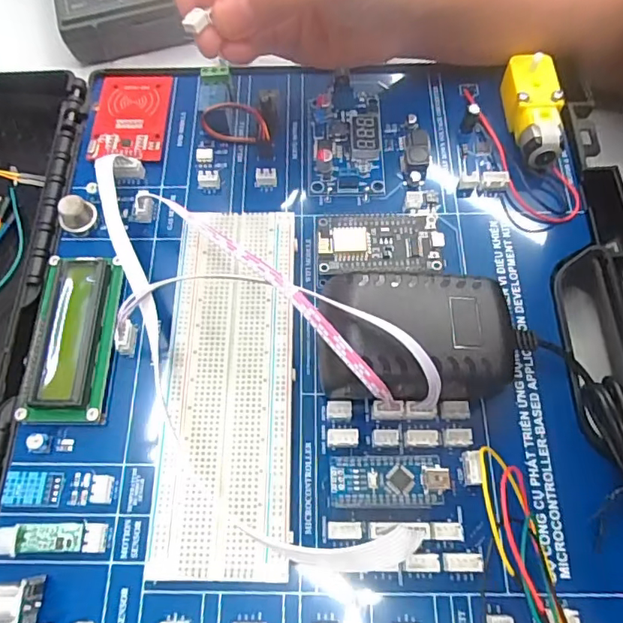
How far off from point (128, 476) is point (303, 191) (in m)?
0.163

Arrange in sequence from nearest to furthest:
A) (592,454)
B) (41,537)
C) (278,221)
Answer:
(41,537) → (592,454) → (278,221)

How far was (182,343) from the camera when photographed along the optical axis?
0.231 meters

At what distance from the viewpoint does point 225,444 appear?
21.2 centimetres

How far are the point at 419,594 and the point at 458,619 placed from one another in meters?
0.017

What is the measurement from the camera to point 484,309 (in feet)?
0.686

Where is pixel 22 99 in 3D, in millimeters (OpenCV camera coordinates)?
(-176, -129, 312)

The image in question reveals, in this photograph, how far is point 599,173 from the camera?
27.3 centimetres

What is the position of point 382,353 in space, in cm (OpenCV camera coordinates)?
(2.7, 1.6, 19.9)

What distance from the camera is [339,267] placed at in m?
0.241

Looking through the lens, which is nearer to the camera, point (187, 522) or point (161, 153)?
point (187, 522)

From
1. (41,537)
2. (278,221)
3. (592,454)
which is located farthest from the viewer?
(278,221)

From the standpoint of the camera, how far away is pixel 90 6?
0.335 meters

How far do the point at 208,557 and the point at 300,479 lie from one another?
0.047 metres

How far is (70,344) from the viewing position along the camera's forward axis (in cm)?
22.7

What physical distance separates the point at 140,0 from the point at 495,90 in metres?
0.234

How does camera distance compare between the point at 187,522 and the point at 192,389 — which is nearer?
the point at 187,522

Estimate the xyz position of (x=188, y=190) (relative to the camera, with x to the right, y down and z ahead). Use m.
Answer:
(-0.066, -0.065, 0.276)

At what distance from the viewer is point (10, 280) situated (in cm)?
27.4

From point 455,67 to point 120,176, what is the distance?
0.198 m

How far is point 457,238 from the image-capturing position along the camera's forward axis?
26.2cm

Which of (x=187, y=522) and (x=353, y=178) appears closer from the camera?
(x=187, y=522)

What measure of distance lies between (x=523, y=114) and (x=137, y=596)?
0.286 metres
